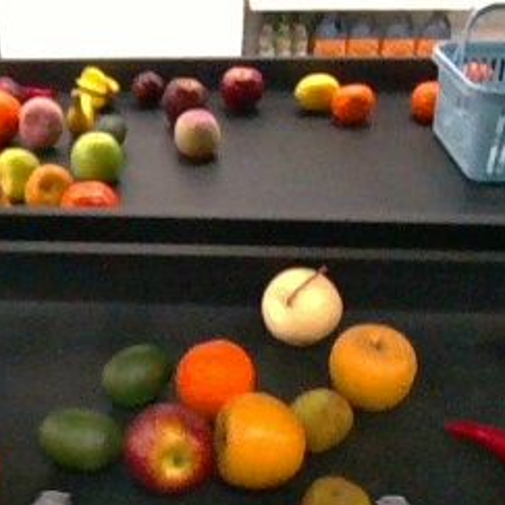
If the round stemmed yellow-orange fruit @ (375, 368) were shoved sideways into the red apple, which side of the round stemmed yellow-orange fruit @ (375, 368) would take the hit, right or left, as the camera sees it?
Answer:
Left
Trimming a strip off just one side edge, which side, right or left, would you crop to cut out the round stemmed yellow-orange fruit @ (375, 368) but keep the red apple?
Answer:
Right
